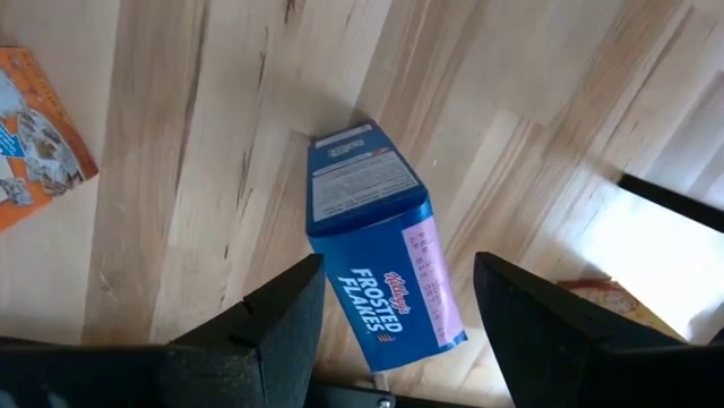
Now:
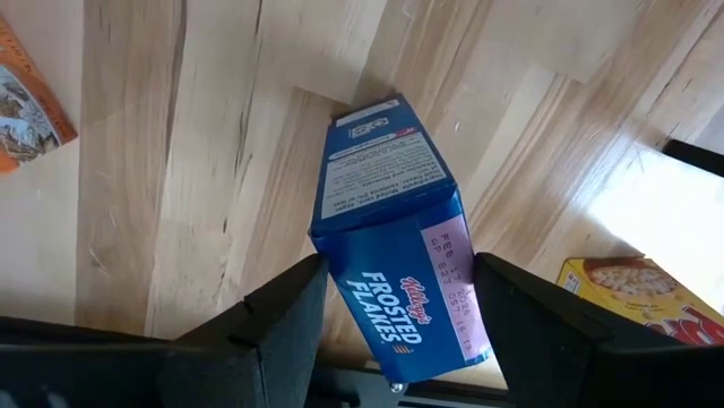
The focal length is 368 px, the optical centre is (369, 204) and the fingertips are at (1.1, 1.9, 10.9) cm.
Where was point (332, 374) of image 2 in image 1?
[324, 391]
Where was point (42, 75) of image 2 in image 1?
[72, 121]
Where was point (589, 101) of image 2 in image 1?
[551, 141]
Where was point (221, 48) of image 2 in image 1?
[228, 96]
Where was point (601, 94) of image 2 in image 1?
[561, 135]
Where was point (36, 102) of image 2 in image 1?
[66, 144]
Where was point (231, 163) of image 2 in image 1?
[233, 196]
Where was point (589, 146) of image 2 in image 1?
[554, 179]
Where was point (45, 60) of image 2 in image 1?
[76, 108]
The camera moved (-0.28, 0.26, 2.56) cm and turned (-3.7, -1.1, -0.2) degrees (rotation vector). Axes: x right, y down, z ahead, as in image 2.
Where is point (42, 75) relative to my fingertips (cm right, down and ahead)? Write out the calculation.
Match in image 1: (72, 121)
Lens distortion: small
Without the rotation = (72, 121) rotated by (3.7, 1.1, 0.2) degrees = (79, 96)
Shift in x = 79 - 42 = 37 px
Pixels from centre = 79 - 369 = -290 px
Depth = (focal length * move right - pixels from centre * move ahead) / shift = (368 * (-0.28) - (-290) * 2.56) / 37 = (-103.04 - (-742.4)) / 37 = 639.36 / 37 = 17.3 cm
Right of the camera ~ -15.6 cm
Down from the camera ~ -6.1 cm
From the fingertips = (right, down, depth) - fingertips = (-15.6, -6.1, 17.3) - (1.1, 1.9, 10.9) = (-16.7, -8.0, 6.4) cm
Between the fingers? no
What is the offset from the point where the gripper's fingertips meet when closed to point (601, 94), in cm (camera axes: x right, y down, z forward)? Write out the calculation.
Match in image 1: (561, 135)
Lens distortion: small
Without the rotation = (561, 135) rotated by (3.7, 1.1, 0.2) degrees = (573, 110)
Shift in x = 573 - 601 = -28 px
Pixels from centre = 573 - 369 = 204 px
Depth = (focal length * move right - pixels from centre * move ahead) / shift = (368 * (-0.28) - 204 * 2.56) / (-28) = (-103.04 - 522.24) / (-28) = -625.28 / (-28) = 22.3 cm
Right of the camera = (x - centre x) * depth / focal length = (601 - 369) * 22.3 / 368 = 14.1 cm
Down from the camera = (y - centre y) * depth / focal length = (94 - 204) * 22.3 / 368 = -6.7 cm
From the fingertips = (right, down, depth) - fingertips = (14.1, -6.7, 22.3) - (1.1, 1.9, 10.9) = (13.0, -8.6, 11.4) cm
Between the fingers? no
